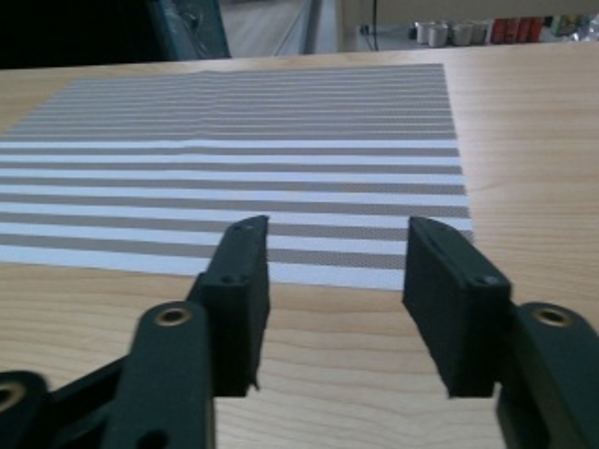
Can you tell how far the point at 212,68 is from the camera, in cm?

About 48.6 cm.

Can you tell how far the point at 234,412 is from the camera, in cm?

About 18.2 cm.

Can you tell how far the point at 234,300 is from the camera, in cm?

About 7.3 cm.

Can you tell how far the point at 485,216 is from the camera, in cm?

About 25.2 cm.

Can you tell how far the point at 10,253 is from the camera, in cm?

About 28.3 cm.

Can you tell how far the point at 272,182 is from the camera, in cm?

About 30.4 cm.

